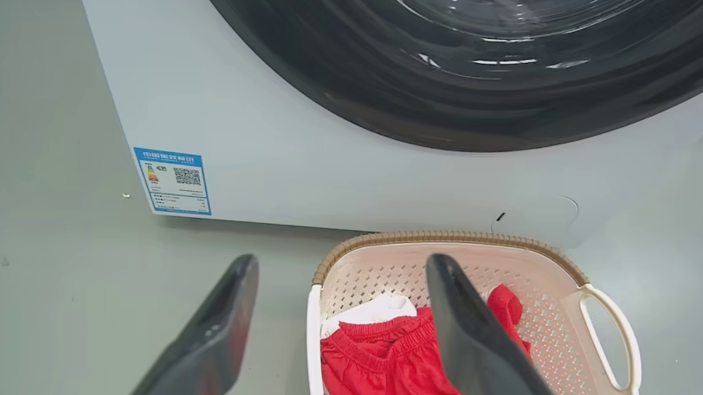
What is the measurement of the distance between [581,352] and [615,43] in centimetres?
29.7

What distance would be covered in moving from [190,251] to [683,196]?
0.94 meters

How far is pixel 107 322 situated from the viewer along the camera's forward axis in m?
0.46

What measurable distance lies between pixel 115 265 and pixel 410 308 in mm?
367

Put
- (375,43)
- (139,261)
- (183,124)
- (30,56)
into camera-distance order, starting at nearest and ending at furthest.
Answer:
1. (375,43)
2. (183,124)
3. (139,261)
4. (30,56)

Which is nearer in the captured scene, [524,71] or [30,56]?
[524,71]

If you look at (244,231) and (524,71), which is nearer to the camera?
(524,71)

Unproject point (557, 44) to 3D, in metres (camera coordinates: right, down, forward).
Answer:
(0.167, -0.123, 0.361)

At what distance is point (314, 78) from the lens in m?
0.36

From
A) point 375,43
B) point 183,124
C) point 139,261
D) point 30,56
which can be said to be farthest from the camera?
point 30,56

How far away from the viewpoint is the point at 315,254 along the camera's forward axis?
57.3 centimetres

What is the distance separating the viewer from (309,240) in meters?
0.59

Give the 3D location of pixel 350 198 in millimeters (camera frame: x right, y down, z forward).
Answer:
(-2, 2, 512)

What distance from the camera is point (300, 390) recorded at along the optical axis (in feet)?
1.47

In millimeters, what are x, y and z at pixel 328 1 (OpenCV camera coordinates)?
(-17, -140, 322)

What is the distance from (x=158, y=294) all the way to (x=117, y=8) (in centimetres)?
31.2

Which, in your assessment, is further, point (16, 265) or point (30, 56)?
point (30, 56)

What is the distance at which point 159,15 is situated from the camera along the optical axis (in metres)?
0.35

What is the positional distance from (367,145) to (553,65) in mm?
180

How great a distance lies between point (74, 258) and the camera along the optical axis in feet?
1.66

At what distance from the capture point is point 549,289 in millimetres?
467

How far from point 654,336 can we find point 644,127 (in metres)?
0.35

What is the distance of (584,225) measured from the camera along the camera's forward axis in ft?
1.89
